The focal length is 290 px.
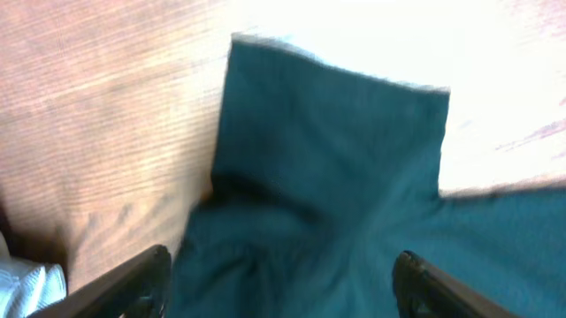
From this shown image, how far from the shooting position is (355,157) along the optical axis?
212 millimetres

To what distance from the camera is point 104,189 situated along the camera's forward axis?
225 millimetres

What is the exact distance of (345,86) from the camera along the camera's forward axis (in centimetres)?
20.3

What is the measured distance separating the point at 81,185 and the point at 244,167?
5.17 inches

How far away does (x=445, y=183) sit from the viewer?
0.212 metres

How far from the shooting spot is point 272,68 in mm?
203

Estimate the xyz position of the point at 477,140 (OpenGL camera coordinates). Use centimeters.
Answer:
(13.9, 1.4, -20.6)

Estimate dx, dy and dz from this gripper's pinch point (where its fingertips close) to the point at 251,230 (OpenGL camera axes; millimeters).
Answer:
(-25, -21, -130)

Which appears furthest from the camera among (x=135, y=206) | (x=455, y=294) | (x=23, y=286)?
(x=135, y=206)

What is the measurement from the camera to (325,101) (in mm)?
206

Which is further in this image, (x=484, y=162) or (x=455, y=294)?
(x=484, y=162)

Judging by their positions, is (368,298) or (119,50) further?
(368,298)

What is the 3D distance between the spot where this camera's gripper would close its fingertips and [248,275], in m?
0.152

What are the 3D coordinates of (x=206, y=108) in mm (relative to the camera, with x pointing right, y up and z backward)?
(-57, 38, -210)

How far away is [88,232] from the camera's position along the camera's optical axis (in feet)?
0.762

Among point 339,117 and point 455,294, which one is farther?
point 339,117

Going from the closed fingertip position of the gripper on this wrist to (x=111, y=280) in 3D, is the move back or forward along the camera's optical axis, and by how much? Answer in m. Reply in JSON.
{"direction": "back", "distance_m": 0.028}

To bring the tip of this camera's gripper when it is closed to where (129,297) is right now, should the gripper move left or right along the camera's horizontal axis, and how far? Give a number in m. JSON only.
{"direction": "left", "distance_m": 0.038}

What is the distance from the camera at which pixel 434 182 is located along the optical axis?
0.697 ft

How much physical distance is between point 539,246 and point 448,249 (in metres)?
0.068

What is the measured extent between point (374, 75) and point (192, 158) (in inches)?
5.75

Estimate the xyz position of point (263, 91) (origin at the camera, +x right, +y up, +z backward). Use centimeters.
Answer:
(-1.5, 4.9, -20.7)

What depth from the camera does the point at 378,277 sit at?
0.747 ft

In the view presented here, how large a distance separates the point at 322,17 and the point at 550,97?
168 millimetres

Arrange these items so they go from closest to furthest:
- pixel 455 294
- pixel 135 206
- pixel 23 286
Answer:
pixel 455 294
pixel 23 286
pixel 135 206

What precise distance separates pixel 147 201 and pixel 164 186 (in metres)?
0.019

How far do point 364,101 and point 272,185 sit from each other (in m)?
0.091
